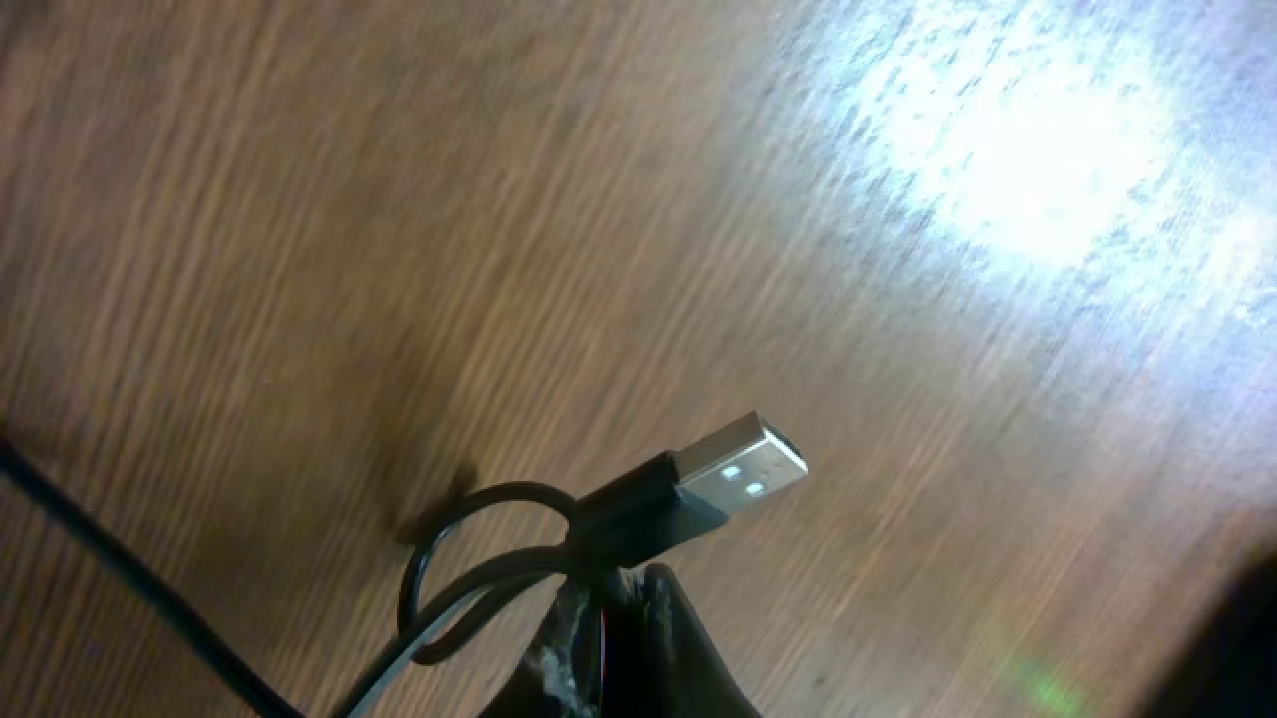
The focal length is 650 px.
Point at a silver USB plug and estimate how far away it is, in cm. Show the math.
Location: (743, 461)
Edge pixels: (687, 491), (786, 439)
Size in the image = √((786 - 687)² + (491 - 439)²) = 112 px
Physical size ≈ 1.4 cm
Depth = focal length · physical size / size in the image = 650 · 1.4 / 112 = 8.1 cm
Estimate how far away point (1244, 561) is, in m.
0.187
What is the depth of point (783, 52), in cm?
11.8
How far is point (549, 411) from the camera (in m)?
0.128
